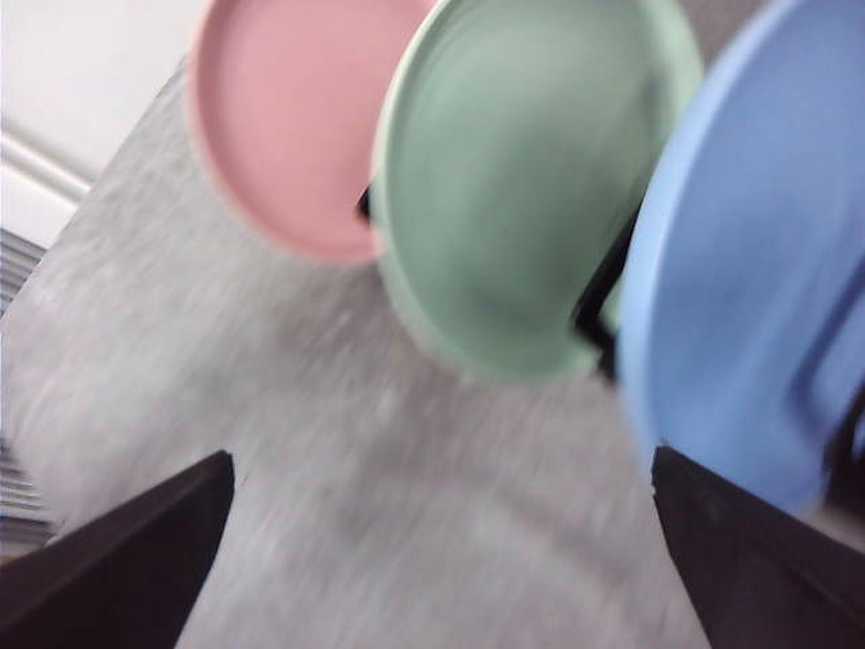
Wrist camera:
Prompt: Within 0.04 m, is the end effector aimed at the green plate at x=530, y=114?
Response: no

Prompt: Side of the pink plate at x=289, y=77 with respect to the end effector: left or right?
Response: Left, I think.

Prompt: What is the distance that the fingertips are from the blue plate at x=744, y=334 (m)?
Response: 0.166 m from the fingertips.

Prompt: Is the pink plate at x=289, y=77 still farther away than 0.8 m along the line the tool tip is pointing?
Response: no

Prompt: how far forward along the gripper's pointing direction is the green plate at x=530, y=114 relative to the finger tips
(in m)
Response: About 0.205 m, forward only.

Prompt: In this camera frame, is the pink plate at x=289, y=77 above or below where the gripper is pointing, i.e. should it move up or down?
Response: Move the hand up.

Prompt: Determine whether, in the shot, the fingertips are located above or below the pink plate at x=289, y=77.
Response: In the shot, the fingertips are below the pink plate at x=289, y=77.

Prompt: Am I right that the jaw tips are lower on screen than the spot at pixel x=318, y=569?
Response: No.

